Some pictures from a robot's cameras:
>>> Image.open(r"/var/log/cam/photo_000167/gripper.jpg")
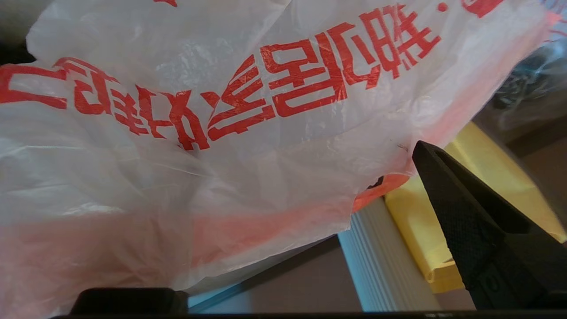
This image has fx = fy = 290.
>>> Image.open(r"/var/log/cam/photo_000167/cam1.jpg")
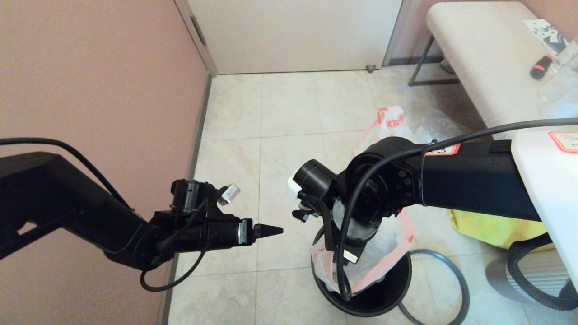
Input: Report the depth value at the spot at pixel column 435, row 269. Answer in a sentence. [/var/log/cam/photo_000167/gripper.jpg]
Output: It's 53.3 cm away.
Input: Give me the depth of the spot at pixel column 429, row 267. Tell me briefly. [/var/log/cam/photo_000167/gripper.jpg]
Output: Somewhere near 54.3 cm.
